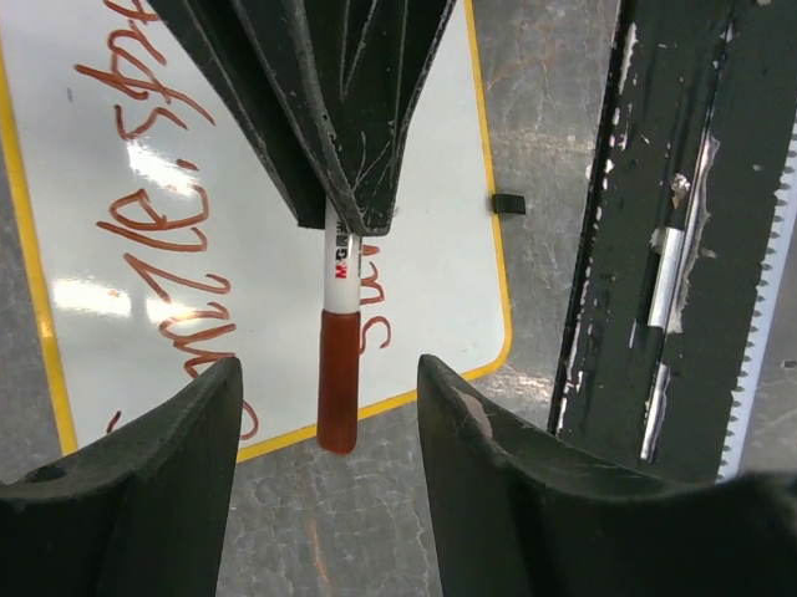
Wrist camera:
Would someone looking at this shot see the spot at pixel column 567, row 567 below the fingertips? Yes.
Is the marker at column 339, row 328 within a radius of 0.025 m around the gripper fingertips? Yes.
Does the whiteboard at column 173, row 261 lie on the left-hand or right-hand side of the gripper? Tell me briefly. For the whiteboard, it's left.
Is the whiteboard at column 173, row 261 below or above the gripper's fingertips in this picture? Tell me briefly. In the picture, the whiteboard at column 173, row 261 is above the gripper's fingertips.
